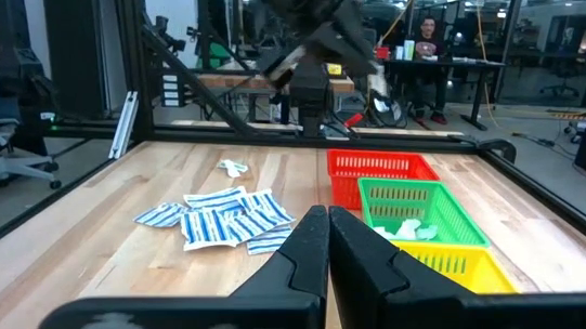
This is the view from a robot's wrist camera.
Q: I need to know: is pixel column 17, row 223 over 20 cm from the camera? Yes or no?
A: yes
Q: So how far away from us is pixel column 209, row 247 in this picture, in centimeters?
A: 40.8 cm
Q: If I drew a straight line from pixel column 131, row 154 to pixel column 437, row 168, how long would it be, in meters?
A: 0.590 m
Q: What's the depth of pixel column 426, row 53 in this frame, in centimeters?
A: 371.8 cm
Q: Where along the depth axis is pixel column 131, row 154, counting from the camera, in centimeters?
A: 69.1 cm
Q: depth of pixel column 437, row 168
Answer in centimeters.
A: 67.1 cm
